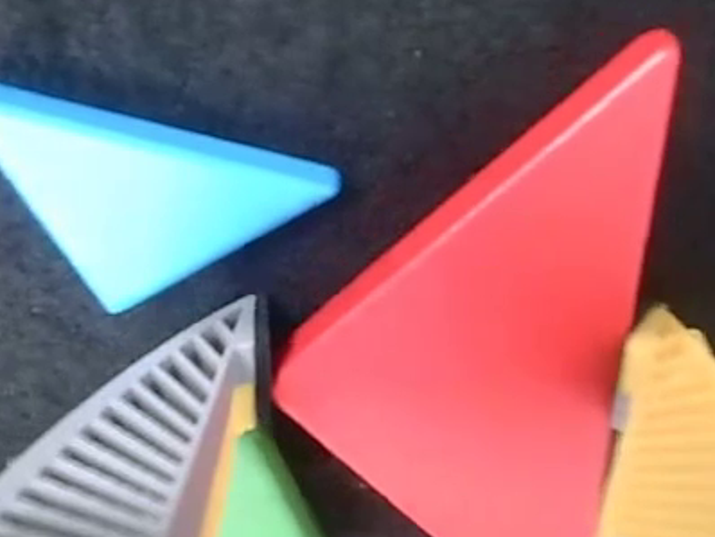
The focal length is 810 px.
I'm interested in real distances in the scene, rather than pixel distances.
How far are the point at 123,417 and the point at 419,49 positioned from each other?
0.055 m

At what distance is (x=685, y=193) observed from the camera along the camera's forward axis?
107 mm

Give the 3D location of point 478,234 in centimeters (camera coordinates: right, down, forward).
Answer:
(1.5, -0.4, 10.1)

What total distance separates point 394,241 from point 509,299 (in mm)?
16

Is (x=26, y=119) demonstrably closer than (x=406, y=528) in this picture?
Yes

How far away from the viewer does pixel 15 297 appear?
108 millimetres

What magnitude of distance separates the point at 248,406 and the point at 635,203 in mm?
54

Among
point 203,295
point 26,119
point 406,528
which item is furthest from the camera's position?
point 406,528

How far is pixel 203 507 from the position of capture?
0.095 m

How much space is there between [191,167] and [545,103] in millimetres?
44

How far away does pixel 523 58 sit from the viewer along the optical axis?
97 mm

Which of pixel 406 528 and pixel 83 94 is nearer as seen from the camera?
pixel 83 94

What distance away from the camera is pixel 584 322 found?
10.7cm

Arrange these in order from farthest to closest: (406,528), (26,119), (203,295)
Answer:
(406,528), (203,295), (26,119)

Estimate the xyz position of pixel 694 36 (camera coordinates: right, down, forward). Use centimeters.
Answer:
(4.0, -2.7, 9.7)

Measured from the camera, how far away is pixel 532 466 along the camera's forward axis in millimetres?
118

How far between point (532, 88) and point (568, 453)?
5.1cm

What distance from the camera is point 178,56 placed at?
0.094m

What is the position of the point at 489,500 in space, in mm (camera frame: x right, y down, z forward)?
(19, 33, 121)

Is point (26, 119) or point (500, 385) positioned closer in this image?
point (26, 119)

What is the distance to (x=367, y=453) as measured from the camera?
4.55 inches

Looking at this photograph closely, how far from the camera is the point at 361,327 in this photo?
10.6 cm

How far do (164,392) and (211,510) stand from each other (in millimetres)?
15
